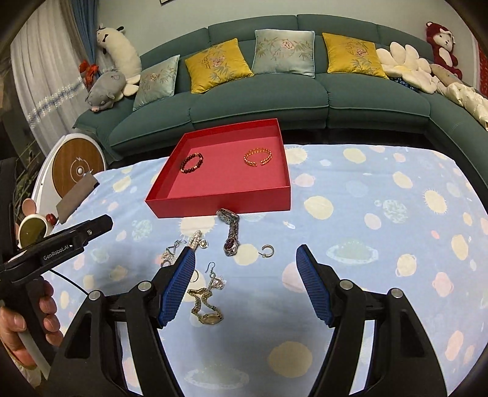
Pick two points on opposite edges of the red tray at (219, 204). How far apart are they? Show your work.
Actual size: about 25.4 cm
Edge pixels: (159, 173), (287, 164)
Apparent size = sqrt((287 - 159)^2 + (173 - 164)^2) = 128 px
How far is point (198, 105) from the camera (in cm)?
89.1
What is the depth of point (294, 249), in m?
0.236
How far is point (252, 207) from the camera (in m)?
0.284
